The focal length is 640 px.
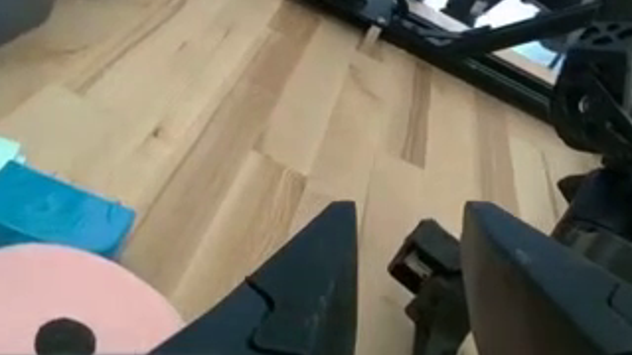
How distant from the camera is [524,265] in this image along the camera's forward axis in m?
0.079

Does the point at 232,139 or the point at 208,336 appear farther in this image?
the point at 232,139

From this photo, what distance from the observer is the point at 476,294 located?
9.6cm

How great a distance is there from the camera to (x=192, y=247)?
35.9cm

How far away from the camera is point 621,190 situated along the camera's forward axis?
14.01 inches

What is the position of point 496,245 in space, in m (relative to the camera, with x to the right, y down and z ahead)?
(0.025, 0.009, 0.086)

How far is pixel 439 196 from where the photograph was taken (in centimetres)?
50.3

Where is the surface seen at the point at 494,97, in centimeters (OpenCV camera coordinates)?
(20.1, -9.0, 70.2)

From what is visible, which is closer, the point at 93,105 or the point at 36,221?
the point at 36,221

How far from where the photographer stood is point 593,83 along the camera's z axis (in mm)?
360

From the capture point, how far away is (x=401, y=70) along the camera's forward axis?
65.5 cm

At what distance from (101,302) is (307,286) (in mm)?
157

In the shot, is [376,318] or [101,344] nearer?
[101,344]

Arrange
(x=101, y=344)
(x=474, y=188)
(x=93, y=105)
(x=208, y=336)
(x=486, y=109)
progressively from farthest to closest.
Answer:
(x=486, y=109), (x=474, y=188), (x=93, y=105), (x=101, y=344), (x=208, y=336)

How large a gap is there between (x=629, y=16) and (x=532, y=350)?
0.349m

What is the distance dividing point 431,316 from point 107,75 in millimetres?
269

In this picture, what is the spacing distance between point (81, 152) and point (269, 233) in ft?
0.388

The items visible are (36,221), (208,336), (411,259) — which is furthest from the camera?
(411,259)

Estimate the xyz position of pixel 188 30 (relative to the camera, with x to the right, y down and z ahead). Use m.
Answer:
(-0.106, -0.124, 0.537)

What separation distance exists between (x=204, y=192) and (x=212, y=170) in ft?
0.075

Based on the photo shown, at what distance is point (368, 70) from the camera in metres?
0.620

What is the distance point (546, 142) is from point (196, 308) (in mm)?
471

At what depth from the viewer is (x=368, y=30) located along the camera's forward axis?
0.688m
